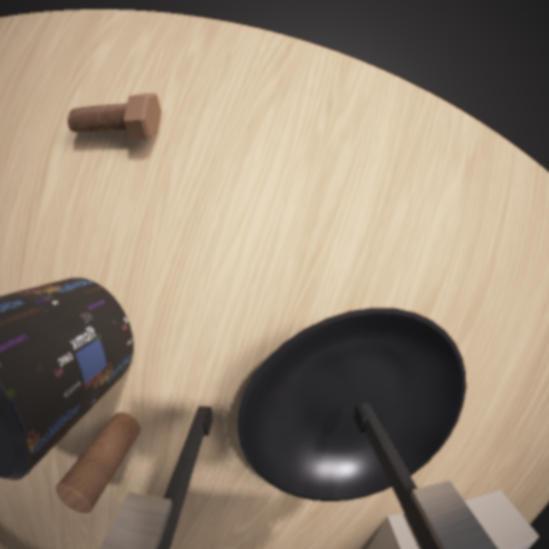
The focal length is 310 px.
How far in front of the tool tip does the bowl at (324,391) sit along the approach axis, ignoring sideways offset? (Unit: cm) Digits only.
Answer: 2.7
What distance along the pointing axis separates the jaws from the bolt? (Unit: cm) Digits only.
Answer: 1.3
How far should the hand move laterally to line up with the cylinder at (99,464)? (Unit: cm) Digits only. Use signs: + is left.
Answer: 10.0
Sideways and up-down adjustment to point the claw at the can at (22,370)? (Unit: cm) Digits only. Positive means left and down.
Answer: 9.4, -4.6
The bolt is to the right of the end effector, true?
Answer: No
Please estimate how far pixel (404,176) lies ahead of the gripper tips along its pointing axis. (Unit: cm) Digits only.
Answer: 2.9
aim check on the bowl, tolerance 1 centimetre
Answer: No
